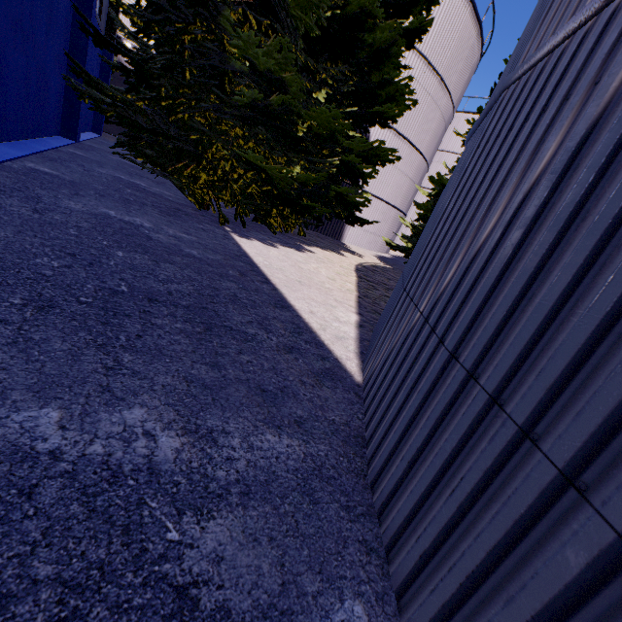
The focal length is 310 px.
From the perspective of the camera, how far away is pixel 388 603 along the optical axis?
1346 mm

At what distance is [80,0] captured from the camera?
10.1 m

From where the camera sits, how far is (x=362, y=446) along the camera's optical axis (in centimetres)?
221

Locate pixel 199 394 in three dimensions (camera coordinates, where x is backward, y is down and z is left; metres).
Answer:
(-2.07, 0.55, 0.74)

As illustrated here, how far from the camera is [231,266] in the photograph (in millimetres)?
4949

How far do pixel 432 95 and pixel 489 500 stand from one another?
63.4 ft

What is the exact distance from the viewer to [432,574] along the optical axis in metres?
1.22

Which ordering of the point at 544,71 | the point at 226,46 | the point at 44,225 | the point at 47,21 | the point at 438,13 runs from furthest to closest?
1. the point at 438,13
2. the point at 47,21
3. the point at 226,46
4. the point at 44,225
5. the point at 544,71

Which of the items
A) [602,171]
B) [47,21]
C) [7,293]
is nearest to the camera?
[602,171]

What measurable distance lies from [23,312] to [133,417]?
1232mm

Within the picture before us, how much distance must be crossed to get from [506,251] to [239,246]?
222 inches

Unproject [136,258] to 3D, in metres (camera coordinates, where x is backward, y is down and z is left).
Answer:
(-3.79, -0.64, 2.12)

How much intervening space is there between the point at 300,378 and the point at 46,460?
1.74 metres

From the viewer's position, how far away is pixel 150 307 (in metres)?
2.84

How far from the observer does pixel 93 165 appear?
8664 mm

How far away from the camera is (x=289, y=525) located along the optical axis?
4.89ft

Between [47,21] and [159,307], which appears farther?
[47,21]

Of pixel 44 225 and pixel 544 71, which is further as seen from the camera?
pixel 44 225

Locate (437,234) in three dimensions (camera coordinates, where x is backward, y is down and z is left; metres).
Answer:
(-2.66, -0.65, -1.08)

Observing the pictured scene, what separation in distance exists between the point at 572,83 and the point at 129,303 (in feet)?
10.9

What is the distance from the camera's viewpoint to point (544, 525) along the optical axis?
35.6 inches

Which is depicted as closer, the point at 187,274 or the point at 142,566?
the point at 142,566

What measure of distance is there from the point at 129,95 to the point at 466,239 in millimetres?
11956
